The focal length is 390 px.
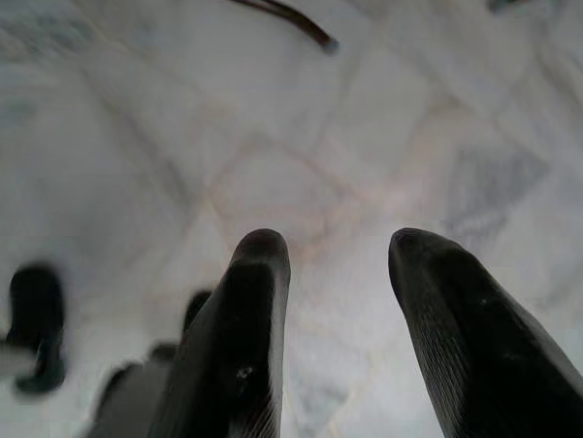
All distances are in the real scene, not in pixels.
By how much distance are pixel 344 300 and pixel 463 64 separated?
528 mm

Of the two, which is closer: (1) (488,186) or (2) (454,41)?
(1) (488,186)

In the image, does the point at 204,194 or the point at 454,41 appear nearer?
the point at 204,194

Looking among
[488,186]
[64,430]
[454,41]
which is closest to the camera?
[64,430]

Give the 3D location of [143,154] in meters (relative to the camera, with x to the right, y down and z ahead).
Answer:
(-0.243, -0.105, 0.646)

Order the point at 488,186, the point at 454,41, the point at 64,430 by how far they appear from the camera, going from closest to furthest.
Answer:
the point at 64,430 < the point at 488,186 < the point at 454,41

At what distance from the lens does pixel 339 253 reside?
66.9 cm

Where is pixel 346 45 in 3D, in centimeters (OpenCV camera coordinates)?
(9.9, -31.0, 69.6)

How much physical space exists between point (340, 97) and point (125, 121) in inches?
14.29

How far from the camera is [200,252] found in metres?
0.645

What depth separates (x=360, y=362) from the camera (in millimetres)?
661

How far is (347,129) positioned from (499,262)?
0.363 metres

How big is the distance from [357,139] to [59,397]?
63.4cm

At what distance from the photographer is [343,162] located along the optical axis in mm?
678

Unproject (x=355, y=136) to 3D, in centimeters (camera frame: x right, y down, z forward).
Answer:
(11.2, -14.4, 68.4)

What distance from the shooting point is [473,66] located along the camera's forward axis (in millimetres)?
787

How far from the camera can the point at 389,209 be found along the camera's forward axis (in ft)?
2.234

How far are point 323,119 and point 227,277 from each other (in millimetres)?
637

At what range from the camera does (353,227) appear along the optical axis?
674 mm

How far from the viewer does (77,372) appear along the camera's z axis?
0.618m

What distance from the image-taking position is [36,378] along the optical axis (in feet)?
1.755

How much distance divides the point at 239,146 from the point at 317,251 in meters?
0.221
